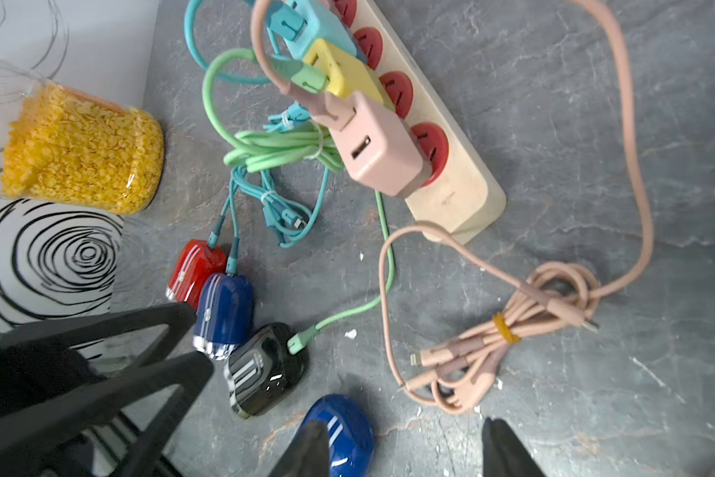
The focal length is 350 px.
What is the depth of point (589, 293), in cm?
16.7
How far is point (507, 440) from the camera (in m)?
0.08
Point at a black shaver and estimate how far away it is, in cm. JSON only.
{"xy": [266, 369], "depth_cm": 26.8}
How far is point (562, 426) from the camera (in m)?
0.18
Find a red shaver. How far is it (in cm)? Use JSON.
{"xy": [195, 271], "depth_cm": 34.3}
